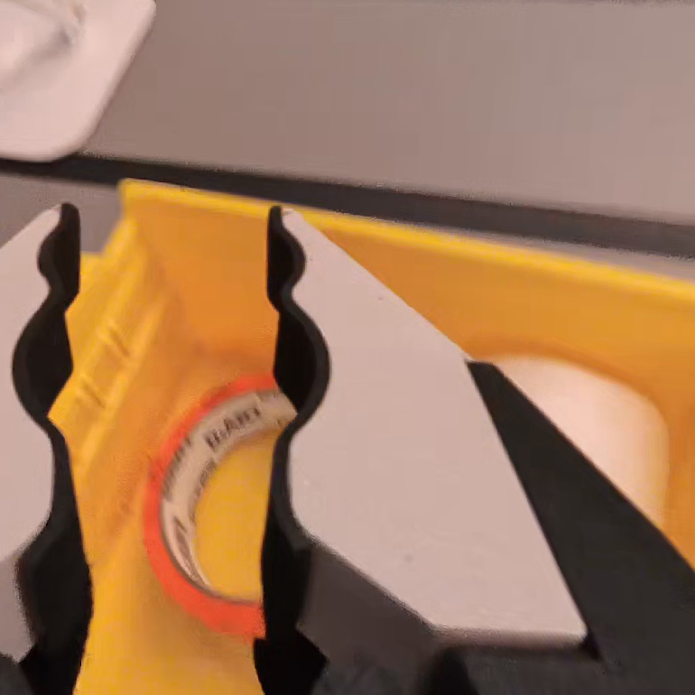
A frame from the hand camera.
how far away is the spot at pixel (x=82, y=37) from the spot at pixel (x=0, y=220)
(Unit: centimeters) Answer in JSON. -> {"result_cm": 15.8}
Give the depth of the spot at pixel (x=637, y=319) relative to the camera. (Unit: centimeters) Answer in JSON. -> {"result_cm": 24.5}
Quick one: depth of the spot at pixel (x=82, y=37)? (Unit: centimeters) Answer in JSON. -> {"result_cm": 45.7}
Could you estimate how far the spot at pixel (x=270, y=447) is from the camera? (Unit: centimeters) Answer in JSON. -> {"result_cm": 31.6}
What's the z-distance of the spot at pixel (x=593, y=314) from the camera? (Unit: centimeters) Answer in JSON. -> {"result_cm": 24.8}
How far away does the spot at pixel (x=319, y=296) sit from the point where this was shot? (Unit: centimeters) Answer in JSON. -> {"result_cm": 10.8}
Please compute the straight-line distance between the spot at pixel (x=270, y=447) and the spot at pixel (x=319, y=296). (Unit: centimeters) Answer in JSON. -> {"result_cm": 21.6}
